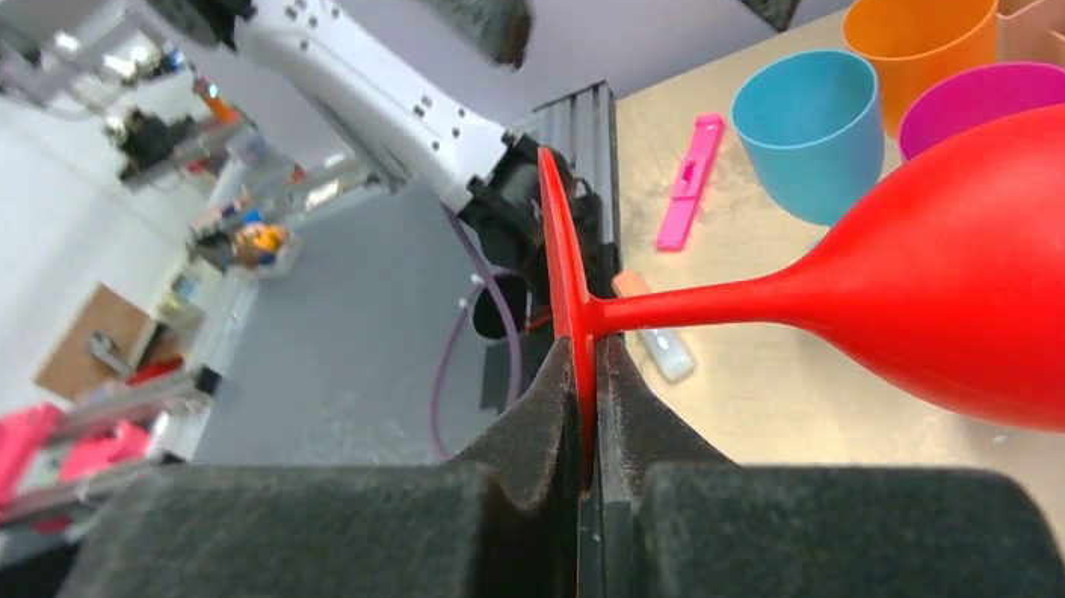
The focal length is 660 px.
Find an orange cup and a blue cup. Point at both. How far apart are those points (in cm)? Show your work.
Orange cup: pixel (920, 27), depth ≈ 41.6 cm
Blue cup: pixel (804, 106), depth ≈ 41.9 cm
Offset in the image plane ≈ 9.0 cm
Depth offset = 41.9 - 41.6 = 0.3 cm
Straight-line distance = √(offset in the image plane² + depth offset²) = √(9.0² + 0.3²) = 9.0 cm
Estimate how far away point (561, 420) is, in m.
0.094
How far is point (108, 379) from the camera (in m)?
2.393
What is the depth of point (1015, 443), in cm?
37.0
